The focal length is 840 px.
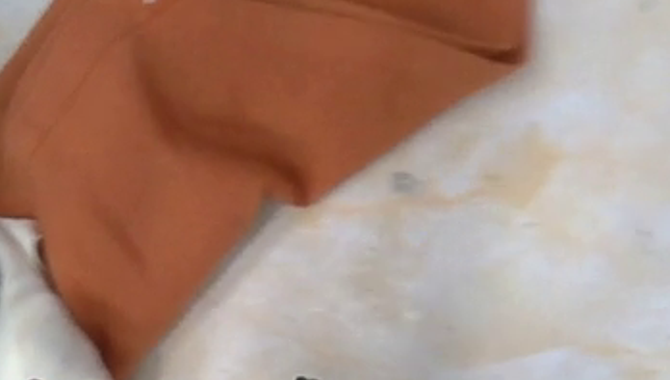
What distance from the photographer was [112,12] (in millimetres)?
215

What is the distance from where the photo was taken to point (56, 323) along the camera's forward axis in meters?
0.212

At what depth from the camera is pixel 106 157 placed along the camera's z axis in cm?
21.1

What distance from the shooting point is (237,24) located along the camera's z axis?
0.695 feet

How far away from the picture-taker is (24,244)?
22.3 centimetres

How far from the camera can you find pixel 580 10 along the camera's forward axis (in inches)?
8.53

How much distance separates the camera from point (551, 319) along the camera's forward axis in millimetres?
208

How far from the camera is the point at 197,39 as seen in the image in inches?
8.35

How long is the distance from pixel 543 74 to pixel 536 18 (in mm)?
14

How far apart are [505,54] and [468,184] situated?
0.032 meters

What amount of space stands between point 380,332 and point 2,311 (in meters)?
0.102

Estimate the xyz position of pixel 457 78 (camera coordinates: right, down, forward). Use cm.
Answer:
(2.8, -2.6, 21.1)

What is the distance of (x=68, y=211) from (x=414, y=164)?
9.1 centimetres

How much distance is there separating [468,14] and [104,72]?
91 millimetres

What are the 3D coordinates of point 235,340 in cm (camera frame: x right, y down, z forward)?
(-2.7, 4.1, 22.2)

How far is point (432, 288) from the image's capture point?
0.214 metres

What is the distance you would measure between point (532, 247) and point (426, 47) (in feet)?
0.179

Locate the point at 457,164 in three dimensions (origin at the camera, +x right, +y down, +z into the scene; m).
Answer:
(0.029, -0.006, 0.217)
